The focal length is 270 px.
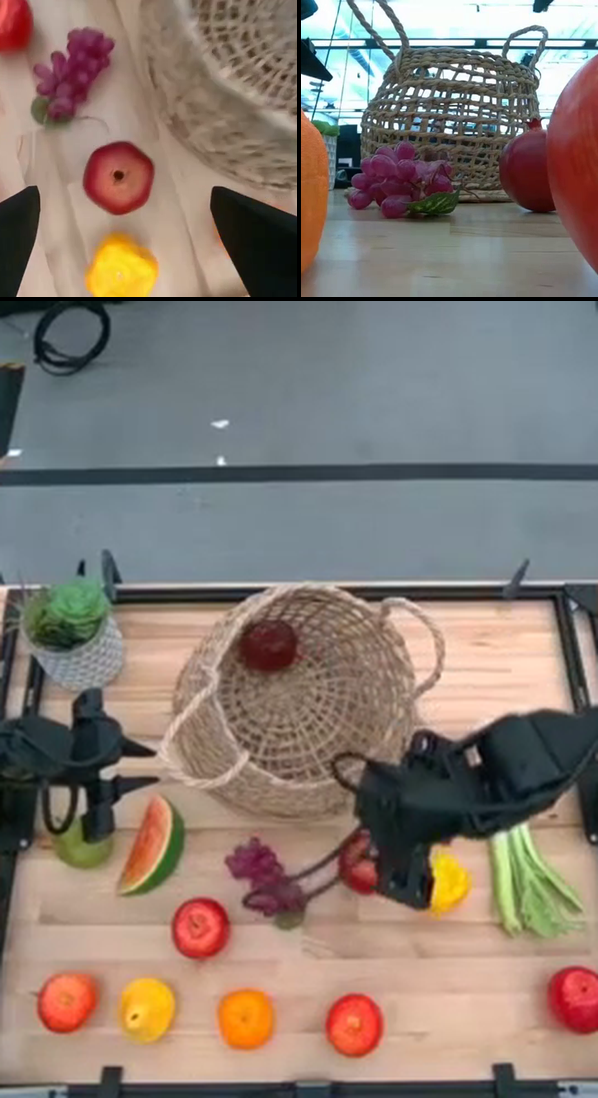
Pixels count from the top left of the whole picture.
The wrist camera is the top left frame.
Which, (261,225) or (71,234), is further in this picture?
(71,234)

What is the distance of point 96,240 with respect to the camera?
13.24 inches

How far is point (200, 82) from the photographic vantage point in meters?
0.190

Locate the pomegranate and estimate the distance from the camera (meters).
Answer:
(119, 177), 0.272 meters

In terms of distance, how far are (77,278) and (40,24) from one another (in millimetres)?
341

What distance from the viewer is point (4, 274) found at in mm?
70

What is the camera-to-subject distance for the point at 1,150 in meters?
0.329

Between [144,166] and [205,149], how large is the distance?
101 millimetres

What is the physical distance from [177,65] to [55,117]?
171 millimetres

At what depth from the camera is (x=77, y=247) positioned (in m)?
0.333

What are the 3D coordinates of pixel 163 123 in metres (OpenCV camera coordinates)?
(0.017, -0.033, 0.358)

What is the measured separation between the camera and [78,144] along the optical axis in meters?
0.343

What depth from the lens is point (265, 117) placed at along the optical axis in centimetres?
17.2

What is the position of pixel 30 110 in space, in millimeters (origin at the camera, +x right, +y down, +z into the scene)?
(-157, -51, 338)

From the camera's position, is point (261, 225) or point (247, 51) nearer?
point (261, 225)

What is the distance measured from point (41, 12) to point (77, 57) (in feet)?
0.368

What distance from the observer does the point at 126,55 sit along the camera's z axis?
0.359 metres
